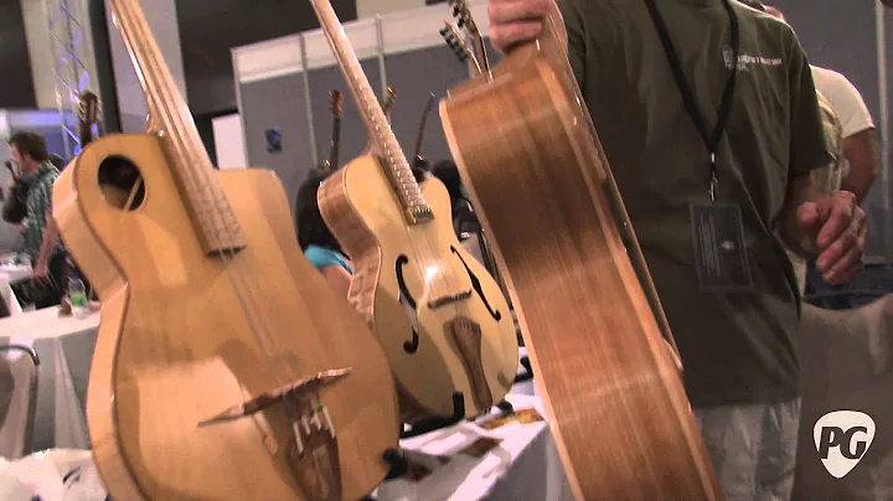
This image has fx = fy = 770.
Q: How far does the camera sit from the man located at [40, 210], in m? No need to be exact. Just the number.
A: 3.7
